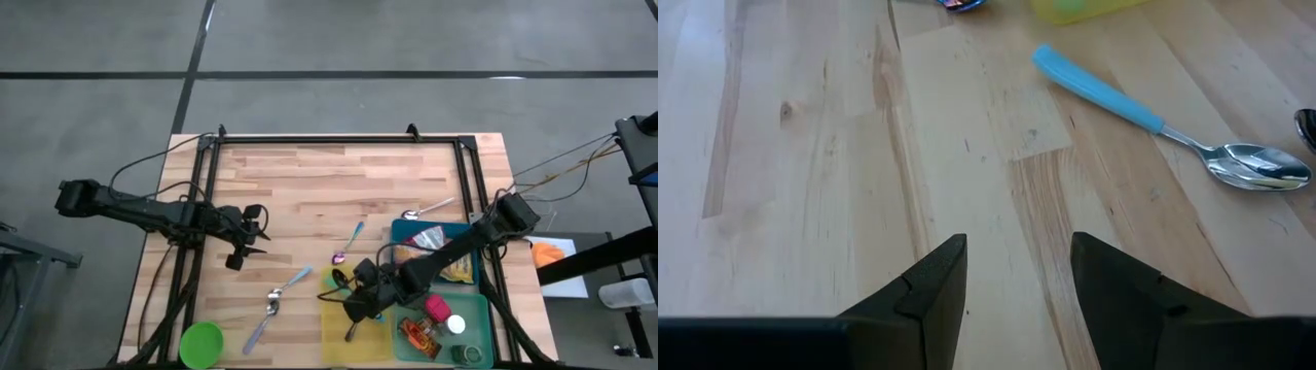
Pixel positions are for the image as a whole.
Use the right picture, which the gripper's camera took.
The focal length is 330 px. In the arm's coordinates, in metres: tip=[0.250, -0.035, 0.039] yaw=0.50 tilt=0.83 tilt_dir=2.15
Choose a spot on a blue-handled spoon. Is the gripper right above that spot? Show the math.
Blue-handled spoon: pixel (1148, 115)
Where the gripper would land: (1021, 282)
Gap right in the picture ≈ 0.076 m
Gap up in the picture ≈ 0.089 m
Picture right, in the arm's axes = (cos(yaw), sin(yaw)) = (cos(0.50), sin(0.50)) = (0.878, 0.479)
Picture up, in the arm's axes = (-sin(yaw), cos(yaw)) = (-0.479, 0.878)
Move = gap right × picture right + gap up × picture up = 0.076 × (0.878, 0.479) + 0.089 × (-0.479, 0.878) = (0.024, 0.115) m
New position = tip + move = (0.250, -0.035) + (0.024, 0.115) = (0.274, 0.080) m
Length of the move = √(0.024² + 0.115²) = 0.117 m
Lined up (within 0.02 m)? 0.117 ≥ 0.02, so no
